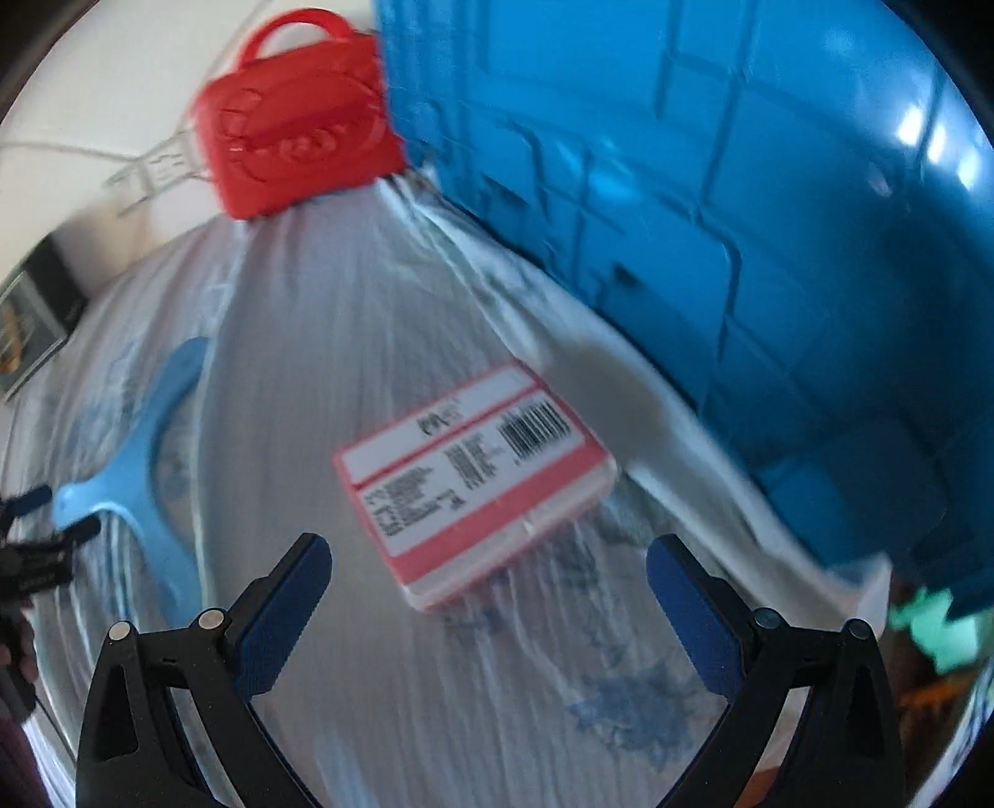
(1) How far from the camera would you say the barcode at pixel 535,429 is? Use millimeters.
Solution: 171 millimeters
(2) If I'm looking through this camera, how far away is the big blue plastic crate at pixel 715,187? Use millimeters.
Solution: 93 millimeters
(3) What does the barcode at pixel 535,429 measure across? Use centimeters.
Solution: 2.8 centimeters
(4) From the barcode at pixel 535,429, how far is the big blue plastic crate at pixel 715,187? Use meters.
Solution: 0.125 meters
